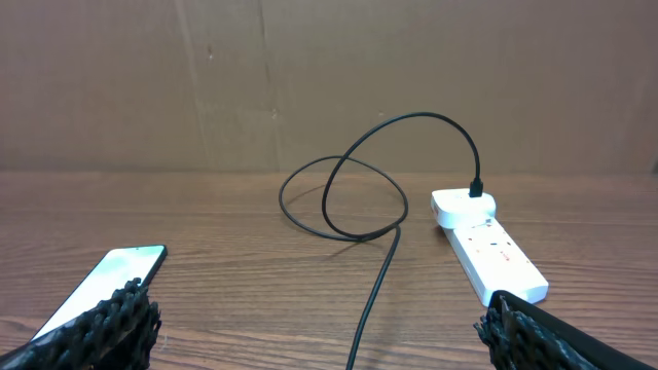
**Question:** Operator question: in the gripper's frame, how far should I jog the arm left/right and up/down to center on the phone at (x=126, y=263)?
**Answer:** 241 mm left, 182 mm down

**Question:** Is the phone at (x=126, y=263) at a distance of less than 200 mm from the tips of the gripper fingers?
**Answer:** no

